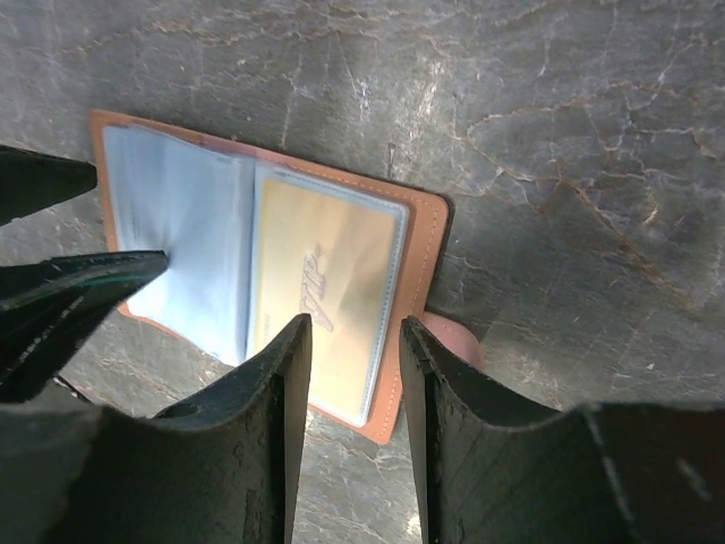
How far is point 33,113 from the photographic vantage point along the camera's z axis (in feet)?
0.728

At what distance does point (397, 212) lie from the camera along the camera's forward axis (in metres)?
0.145

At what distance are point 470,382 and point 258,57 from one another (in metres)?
0.131

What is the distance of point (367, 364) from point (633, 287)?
93 millimetres

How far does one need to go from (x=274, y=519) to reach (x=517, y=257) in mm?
99

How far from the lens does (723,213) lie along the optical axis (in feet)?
0.362

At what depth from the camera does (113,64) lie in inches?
7.32

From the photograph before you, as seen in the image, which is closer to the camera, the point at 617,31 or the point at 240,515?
the point at 240,515

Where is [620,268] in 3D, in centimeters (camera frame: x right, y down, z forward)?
(7.4, -0.2, 12.5)

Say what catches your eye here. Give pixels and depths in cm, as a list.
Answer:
- gold card [329, 283]: 16.5 cm

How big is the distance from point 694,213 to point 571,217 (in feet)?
0.095

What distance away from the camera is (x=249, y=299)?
18.8cm

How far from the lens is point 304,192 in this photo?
0.521ft

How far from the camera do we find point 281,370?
9.8 cm

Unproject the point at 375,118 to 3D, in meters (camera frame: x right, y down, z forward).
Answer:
(0.005, -0.050, 0.143)

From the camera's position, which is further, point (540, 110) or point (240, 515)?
point (540, 110)

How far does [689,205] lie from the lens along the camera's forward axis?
4.44 inches

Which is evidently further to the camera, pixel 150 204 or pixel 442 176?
pixel 150 204
